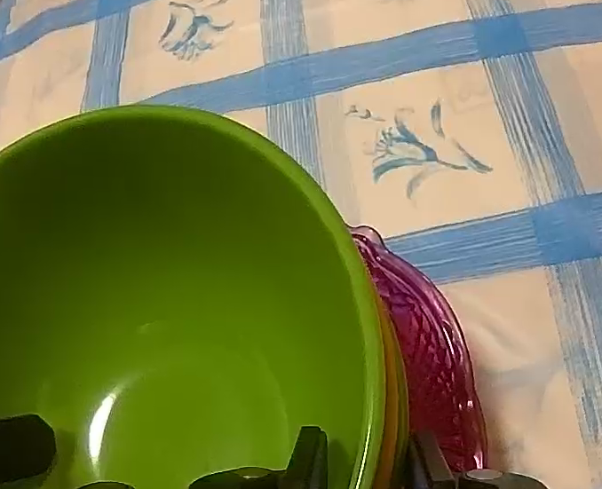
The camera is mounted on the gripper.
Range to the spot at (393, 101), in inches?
12.2 inches.
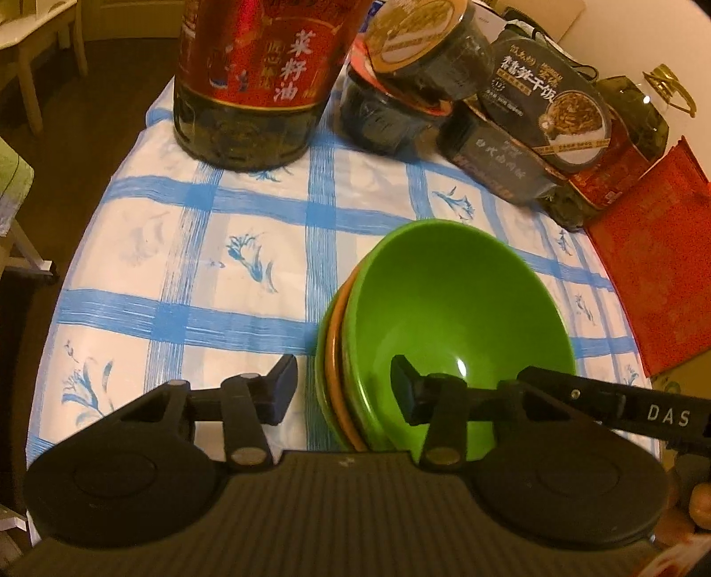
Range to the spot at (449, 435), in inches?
2.7 inches.
